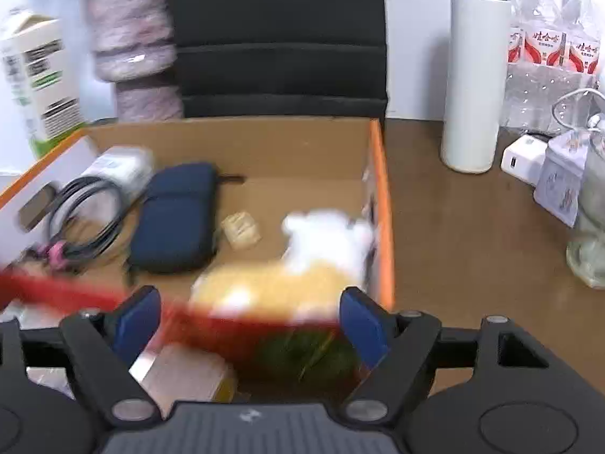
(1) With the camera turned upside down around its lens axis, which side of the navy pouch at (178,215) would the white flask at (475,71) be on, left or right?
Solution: left
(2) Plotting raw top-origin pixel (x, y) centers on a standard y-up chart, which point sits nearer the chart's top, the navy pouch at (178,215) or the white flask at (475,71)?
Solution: the navy pouch
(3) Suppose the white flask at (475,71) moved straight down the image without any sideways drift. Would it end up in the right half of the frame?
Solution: yes
